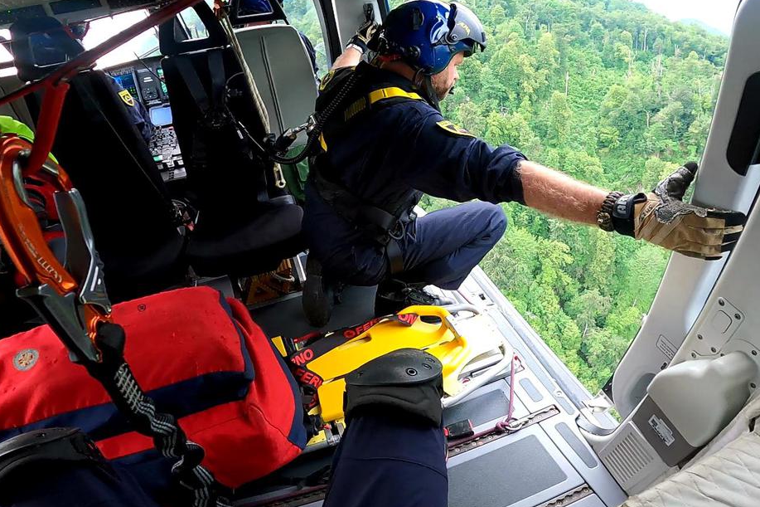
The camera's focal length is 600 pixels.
How wide does the hand have to open to take the crew member's boot located at x=317, y=294?
Options: 0.3 ft | 0.6 ft
0.3 ft
How far away from the viewer does the crew member's boot located at x=317, y=294 sit?
Options: 1.0 ft | 6.1 ft | 3.4 ft | 1.8 ft
6.1 ft
the depth at the blue helmet located at x=431, y=34?
Options: 10.2 ft | 43.2 ft | 4.9 ft | 21.0 ft
4.9 ft
